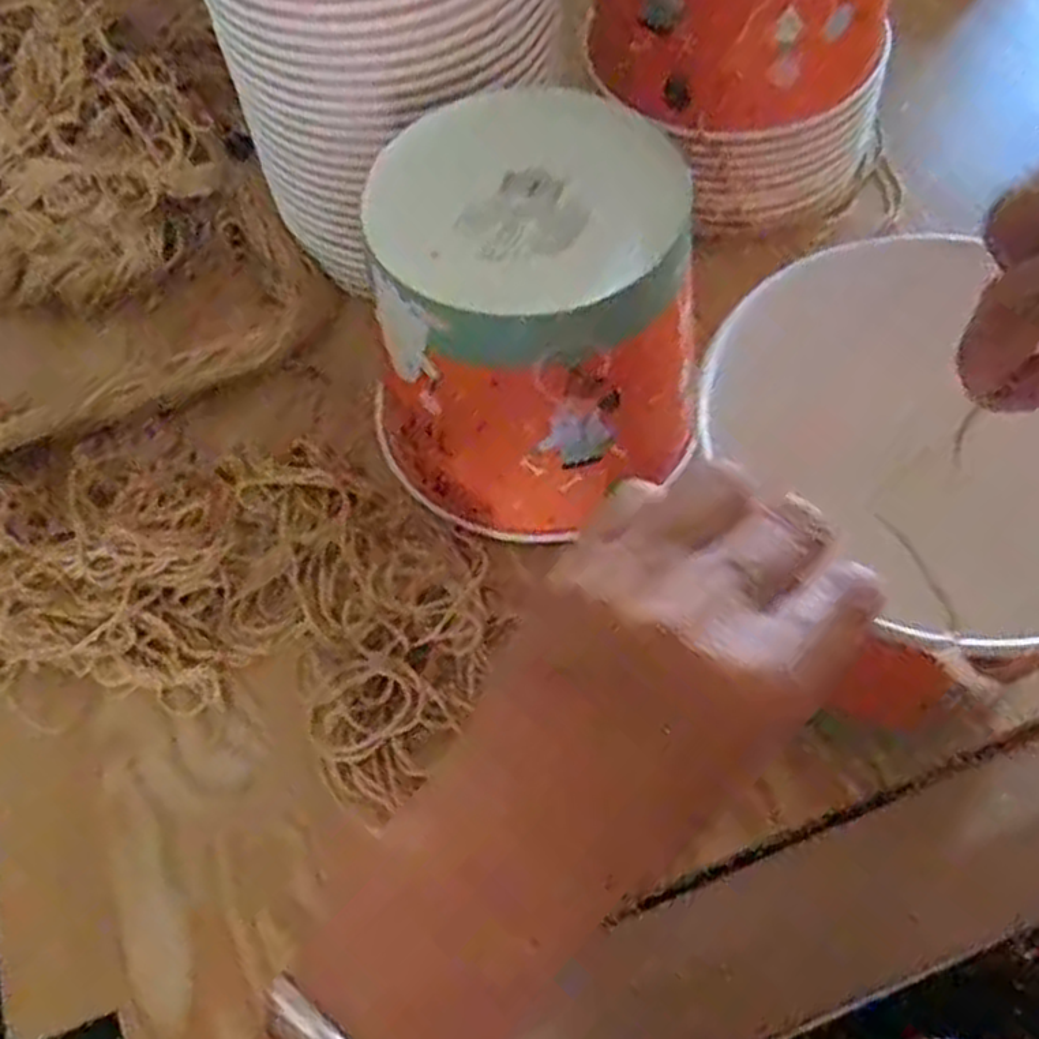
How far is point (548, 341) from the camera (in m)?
0.368
